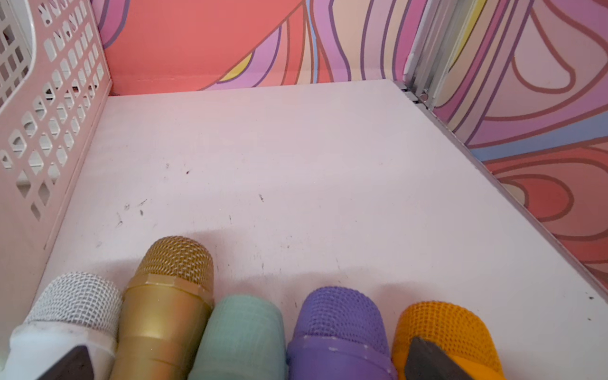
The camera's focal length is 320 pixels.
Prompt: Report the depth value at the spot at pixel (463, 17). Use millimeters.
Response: 415 mm.

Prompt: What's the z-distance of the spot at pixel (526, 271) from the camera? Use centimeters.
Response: 25.6 cm.

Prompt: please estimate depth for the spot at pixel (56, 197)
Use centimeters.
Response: 20.7 cm.

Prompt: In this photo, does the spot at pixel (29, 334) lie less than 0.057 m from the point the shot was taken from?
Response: Nope.

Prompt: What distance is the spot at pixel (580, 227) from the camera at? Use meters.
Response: 0.325 m.

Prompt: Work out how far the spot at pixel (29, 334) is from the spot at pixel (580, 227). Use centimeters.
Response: 40.9 cm.

